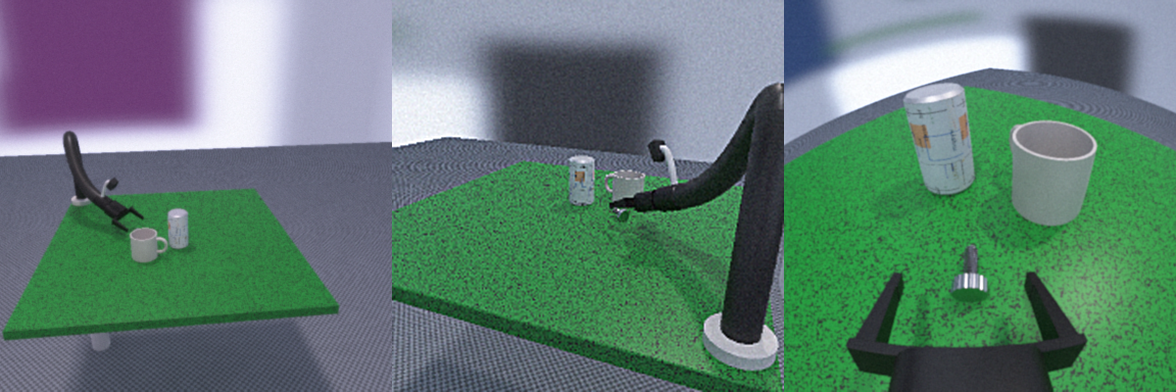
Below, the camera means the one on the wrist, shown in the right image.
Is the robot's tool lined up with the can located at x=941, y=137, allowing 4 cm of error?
no
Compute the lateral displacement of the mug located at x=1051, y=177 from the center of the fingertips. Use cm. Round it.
right: 8 cm
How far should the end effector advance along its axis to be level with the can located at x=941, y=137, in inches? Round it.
~4 in
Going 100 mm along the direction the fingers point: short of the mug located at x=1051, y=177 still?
no
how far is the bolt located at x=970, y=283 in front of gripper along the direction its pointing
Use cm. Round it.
~1 cm
